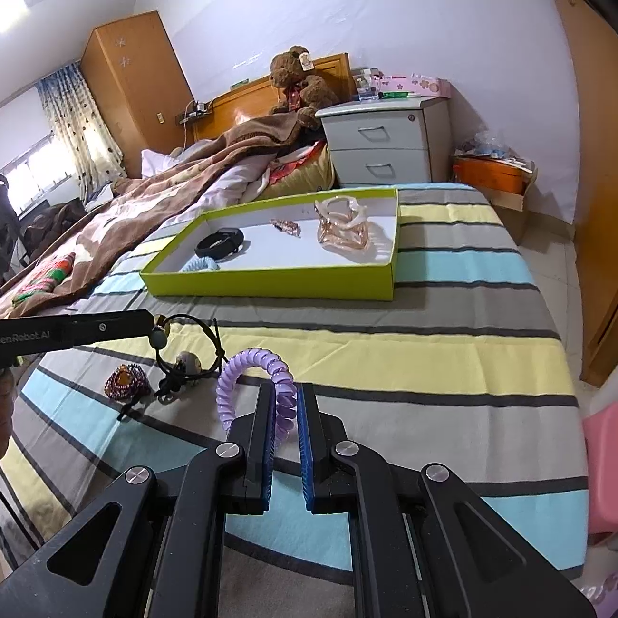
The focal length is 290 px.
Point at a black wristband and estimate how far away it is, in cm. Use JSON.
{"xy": [226, 241], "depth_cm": 32.6}
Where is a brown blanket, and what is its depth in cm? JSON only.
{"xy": [114, 228], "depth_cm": 83.8}
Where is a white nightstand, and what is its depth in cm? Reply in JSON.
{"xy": [386, 140], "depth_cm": 80.2}
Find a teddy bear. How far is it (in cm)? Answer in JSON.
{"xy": [307, 93], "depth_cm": 92.8}
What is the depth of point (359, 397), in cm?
16.6
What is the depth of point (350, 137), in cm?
88.1
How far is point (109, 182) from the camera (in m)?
2.19
